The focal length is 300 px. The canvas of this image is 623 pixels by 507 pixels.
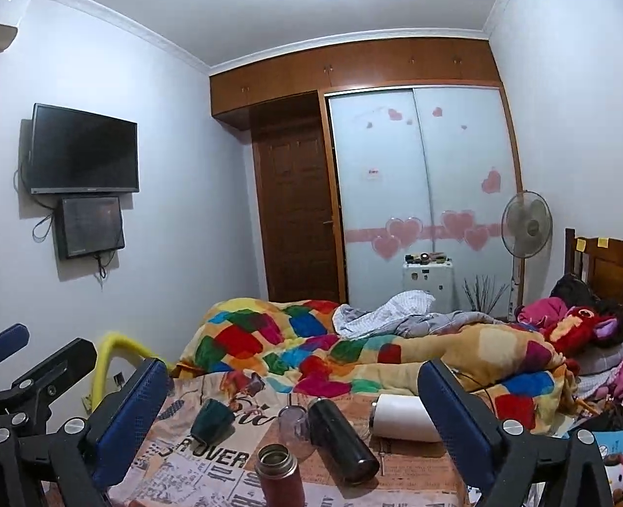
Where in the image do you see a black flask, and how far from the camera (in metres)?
(342, 442), 0.421 metres

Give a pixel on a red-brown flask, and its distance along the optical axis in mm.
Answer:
(280, 479), 309 mm

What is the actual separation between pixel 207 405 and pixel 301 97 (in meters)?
2.478

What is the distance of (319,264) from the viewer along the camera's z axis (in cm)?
312.1

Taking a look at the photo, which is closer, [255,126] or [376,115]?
[376,115]

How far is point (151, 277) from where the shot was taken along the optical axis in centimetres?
170.0

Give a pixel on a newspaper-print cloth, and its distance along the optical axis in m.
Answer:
[202, 469], 0.427 m

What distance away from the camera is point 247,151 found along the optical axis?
316.9 centimetres

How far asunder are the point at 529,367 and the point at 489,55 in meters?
2.514

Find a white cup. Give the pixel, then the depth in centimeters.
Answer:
(405, 418), 44.7 centimeters

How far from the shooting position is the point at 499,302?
6.539ft

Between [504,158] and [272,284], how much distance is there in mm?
2631

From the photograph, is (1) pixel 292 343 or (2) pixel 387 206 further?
(2) pixel 387 206

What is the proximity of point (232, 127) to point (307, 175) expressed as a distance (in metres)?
0.949

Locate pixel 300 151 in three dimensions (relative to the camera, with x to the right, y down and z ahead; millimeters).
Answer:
(-99, -1059, 3032)

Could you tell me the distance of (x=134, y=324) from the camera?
1.513 meters

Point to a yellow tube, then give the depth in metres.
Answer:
(101, 373), 1.150 metres

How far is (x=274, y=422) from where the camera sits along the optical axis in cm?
56.6

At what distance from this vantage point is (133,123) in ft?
4.837

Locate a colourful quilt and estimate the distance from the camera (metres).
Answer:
(349, 346), 1.043 metres

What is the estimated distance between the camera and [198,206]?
2.281m

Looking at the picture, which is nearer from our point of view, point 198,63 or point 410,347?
point 410,347

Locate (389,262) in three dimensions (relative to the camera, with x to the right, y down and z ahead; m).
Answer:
(0.616, 0.065, 2.338)
